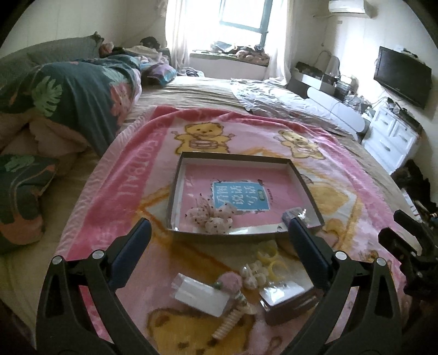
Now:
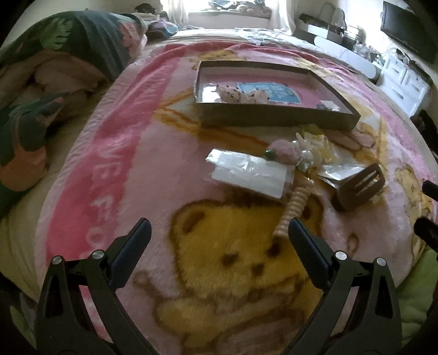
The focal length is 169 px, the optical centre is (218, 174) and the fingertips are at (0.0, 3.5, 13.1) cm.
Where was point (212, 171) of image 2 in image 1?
[175, 292]
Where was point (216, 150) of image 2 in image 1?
[180, 276]
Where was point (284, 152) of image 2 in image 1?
[228, 287]
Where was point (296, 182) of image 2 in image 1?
[234, 305]
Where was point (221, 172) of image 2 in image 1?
[181, 294]
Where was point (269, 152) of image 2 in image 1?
[218, 284]
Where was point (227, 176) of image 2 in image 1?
[185, 298]
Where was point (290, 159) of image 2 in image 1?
[232, 291]
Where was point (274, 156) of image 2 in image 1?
[221, 288]
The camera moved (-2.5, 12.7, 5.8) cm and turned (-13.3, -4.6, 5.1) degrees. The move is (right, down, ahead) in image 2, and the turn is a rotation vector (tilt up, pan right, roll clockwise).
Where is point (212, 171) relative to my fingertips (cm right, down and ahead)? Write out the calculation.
Same point in image 1: (175, 292)
Lens distortion: too large to triangulate
Depth ≈ 18.5 cm
Right of the camera = (x − centre x) × depth ÷ focal length = (212 − 218) × 18.5 ÷ 169 = -0.7 cm
Down from the camera = (y − centre y) × depth ÷ focal length = (171 − 174) × 18.5 ÷ 169 = -0.3 cm
Offset = (right, down, depth) − fingertips = (-0.7, -0.3, 18.5) − (0.0, 3.5, 13.1) = (-0.7, -3.8, 5.4) cm
Would the fingertips close on that exact spot? no
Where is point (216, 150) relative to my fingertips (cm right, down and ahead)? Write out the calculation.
Same point in image 1: (180, 276)
Lens distortion: too large to triangulate
Depth ≈ 18.6 cm
Right of the camera = (x − centre x) × depth ÷ focal length = (216 − 218) × 18.6 ÷ 169 = -0.2 cm
Down from the camera = (y − centre y) × depth ÷ focal length = (150 − 174) × 18.6 ÷ 169 = -2.6 cm
Offset = (right, down, depth) − fingertips = (-0.2, -2.6, 18.6) − (0.0, 3.5, 13.1) = (-0.2, -6.1, 5.5) cm
Would the fingertips close on that exact spot? no
